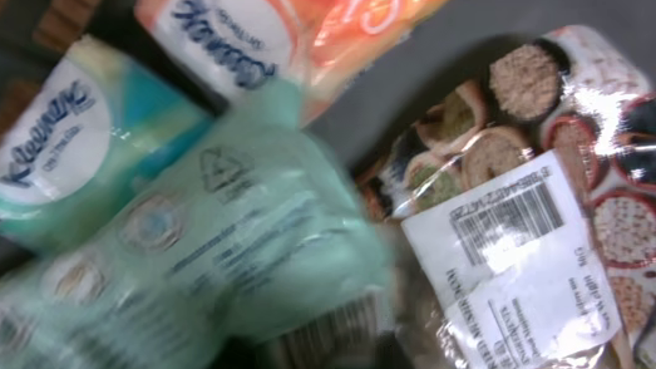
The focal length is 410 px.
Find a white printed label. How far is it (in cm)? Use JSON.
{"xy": [508, 256], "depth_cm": 9.8}
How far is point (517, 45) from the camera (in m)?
0.121
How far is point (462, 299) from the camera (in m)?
0.099
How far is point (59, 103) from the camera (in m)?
0.103
